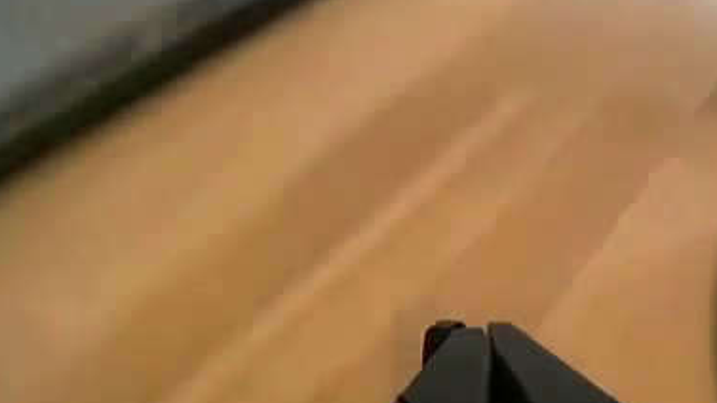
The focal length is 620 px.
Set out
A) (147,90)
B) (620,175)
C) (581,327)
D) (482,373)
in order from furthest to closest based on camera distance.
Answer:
(147,90) > (620,175) > (581,327) > (482,373)

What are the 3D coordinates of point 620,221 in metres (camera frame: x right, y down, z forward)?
(0.131, 0.010, 0.297)

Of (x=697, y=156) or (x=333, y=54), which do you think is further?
(x=333, y=54)

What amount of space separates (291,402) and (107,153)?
7.32 inches

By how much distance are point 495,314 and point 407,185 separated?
0.283 ft

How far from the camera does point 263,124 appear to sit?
359 mm

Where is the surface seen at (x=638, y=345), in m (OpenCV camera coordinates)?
(0.122, 0.062, 0.254)

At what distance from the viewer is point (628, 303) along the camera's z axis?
0.27 metres

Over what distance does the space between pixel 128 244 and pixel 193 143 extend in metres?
0.07

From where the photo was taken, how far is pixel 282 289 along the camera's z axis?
0.957 feet

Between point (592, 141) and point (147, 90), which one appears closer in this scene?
point (592, 141)

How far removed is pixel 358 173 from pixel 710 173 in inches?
7.45

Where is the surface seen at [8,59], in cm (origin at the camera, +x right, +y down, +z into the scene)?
(-22.9, -9.2, 43.1)

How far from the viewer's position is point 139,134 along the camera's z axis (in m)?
0.36

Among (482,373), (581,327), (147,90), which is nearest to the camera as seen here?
(482,373)

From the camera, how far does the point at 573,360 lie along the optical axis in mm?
251

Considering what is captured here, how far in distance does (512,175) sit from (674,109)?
0.390 feet

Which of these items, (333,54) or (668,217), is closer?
(668,217)

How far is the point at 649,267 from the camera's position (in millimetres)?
279

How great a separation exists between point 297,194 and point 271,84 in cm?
8.9

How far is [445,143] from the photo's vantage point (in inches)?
13.37

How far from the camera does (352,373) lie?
0.26 metres

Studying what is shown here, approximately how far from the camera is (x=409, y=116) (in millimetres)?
356
